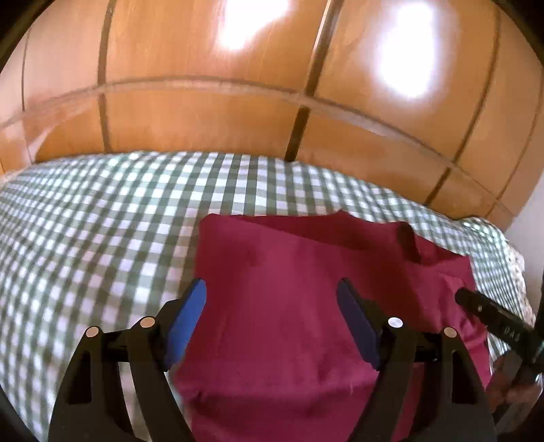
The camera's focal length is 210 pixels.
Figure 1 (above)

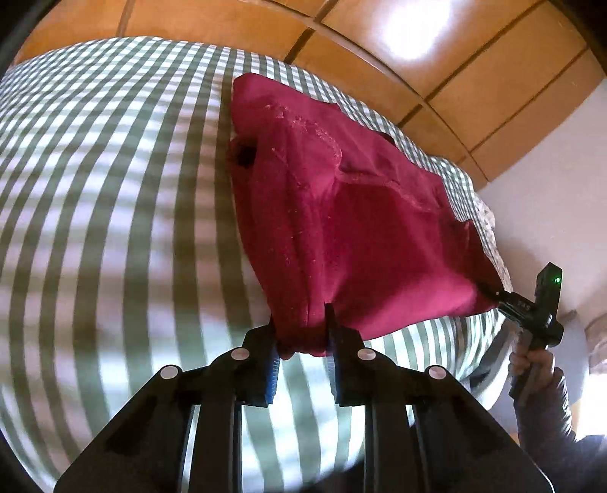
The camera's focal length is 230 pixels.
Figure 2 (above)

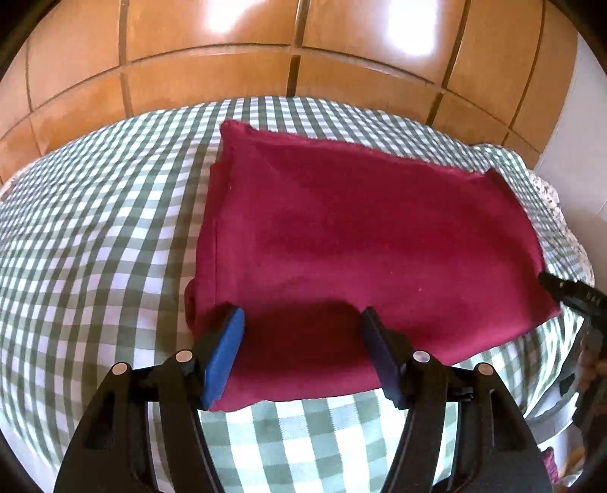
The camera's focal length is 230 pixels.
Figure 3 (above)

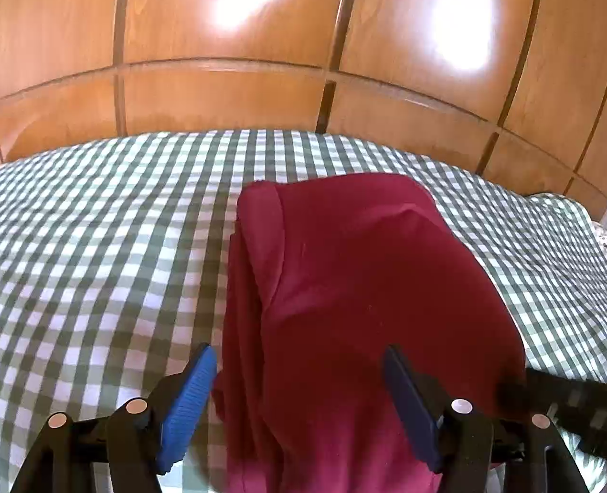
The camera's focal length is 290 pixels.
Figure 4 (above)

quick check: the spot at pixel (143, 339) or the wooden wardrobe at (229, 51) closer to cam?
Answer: the spot at pixel (143, 339)
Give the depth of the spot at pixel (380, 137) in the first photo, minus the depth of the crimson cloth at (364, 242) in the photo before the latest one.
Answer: 18.4 cm
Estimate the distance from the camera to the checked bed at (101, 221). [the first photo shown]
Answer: approx. 21.9 cm
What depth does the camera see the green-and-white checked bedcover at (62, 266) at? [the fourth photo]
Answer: approx. 21.5 cm
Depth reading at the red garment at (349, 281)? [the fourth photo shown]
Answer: approx. 16.6 cm
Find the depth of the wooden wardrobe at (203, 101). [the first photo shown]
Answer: approx. 29.0 cm
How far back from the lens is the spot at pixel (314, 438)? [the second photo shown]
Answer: approx. 12.7 cm
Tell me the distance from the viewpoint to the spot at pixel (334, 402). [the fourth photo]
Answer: approx. 11.2 cm
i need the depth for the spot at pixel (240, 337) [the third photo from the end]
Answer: approx. 13.5 cm
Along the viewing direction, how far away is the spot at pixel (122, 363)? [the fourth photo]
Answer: approx. 15.9 cm
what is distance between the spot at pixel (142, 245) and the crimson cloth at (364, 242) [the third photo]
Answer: approx. 18.5 cm
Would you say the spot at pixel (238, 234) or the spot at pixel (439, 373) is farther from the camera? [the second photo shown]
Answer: the spot at pixel (238, 234)
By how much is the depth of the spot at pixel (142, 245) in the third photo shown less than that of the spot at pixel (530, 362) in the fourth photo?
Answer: 4.5 cm
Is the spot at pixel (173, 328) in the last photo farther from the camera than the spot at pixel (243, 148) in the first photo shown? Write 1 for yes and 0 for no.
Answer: 0
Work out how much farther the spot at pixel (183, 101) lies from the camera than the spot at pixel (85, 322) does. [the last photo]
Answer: approx. 30.3 cm
